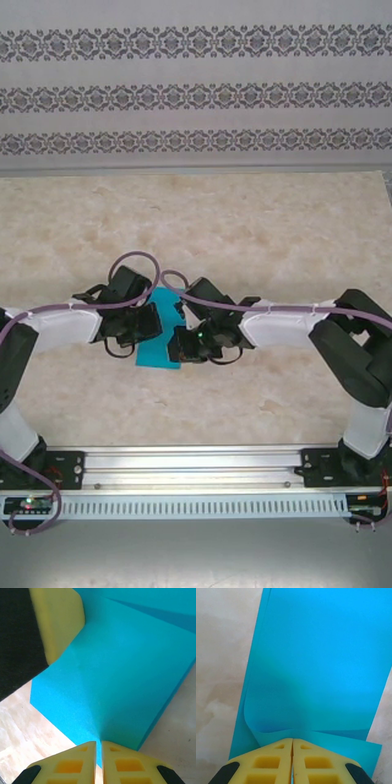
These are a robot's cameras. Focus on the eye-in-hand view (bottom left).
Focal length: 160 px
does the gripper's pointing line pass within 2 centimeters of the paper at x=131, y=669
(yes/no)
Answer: No.
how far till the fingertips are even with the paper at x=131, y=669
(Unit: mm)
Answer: Approx. 5 millimeters.
